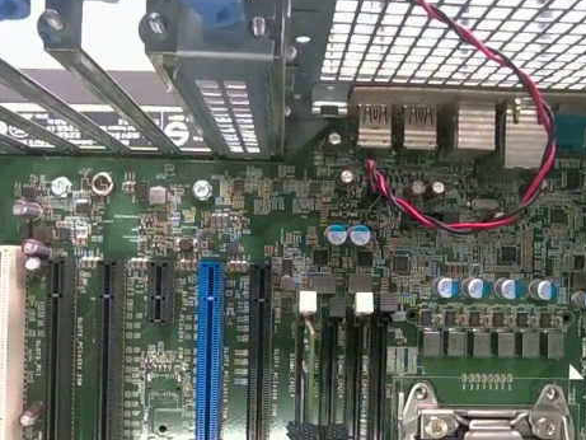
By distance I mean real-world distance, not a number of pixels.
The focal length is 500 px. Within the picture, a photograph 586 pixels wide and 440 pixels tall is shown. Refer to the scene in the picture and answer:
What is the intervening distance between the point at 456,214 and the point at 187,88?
134 millimetres

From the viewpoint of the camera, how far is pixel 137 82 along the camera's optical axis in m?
0.125

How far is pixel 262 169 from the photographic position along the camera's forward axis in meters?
0.213

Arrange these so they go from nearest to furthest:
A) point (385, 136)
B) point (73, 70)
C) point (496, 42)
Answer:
point (73, 70) < point (496, 42) < point (385, 136)

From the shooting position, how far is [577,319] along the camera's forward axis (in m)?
0.211

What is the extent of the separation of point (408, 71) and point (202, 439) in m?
0.158

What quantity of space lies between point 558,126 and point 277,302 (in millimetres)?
135

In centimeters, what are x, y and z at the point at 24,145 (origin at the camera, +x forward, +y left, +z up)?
(19.7, 10.5, 2.9)

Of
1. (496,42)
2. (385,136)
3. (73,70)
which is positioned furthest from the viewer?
(385,136)

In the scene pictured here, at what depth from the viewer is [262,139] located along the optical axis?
0.179m

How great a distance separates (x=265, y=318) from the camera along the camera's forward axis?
0.204 m

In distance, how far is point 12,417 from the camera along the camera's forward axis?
0.193 meters

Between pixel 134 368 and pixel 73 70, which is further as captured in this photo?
pixel 134 368

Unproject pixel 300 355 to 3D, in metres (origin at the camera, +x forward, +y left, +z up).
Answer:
(0.206, -0.003, -0.057)

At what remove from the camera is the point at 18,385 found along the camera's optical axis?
0.198 meters

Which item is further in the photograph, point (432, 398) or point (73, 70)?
point (432, 398)

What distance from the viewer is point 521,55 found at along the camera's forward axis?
0.150m

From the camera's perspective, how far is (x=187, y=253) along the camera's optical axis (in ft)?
0.687

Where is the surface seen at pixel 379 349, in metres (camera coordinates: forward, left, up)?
(0.206, -0.036, -0.054)

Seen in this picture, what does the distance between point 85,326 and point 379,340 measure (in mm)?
122

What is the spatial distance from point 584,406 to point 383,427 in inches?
3.45

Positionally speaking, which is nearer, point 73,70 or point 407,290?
point 73,70

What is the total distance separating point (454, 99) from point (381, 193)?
0.044 metres
